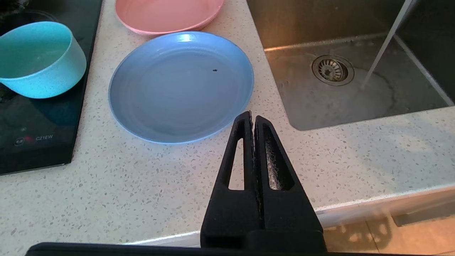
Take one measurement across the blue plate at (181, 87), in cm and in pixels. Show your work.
Real size ≈ 20.0 cm
Endpoints: (108, 95), (253, 80)
Apparent size = √((253 - 108)² + (95 - 80)²) = 146 px
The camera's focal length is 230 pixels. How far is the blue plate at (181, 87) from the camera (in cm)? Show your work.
Distance = focal length · real size / apparent size = 230 · 20.0 / 146 = 31.5 cm
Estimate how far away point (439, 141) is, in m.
0.295
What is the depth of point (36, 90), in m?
0.303
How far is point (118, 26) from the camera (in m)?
0.418
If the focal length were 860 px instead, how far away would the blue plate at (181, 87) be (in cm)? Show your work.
Distance = focal length · real size / apparent size = 860 · 20.0 / 146 = 117.8 cm
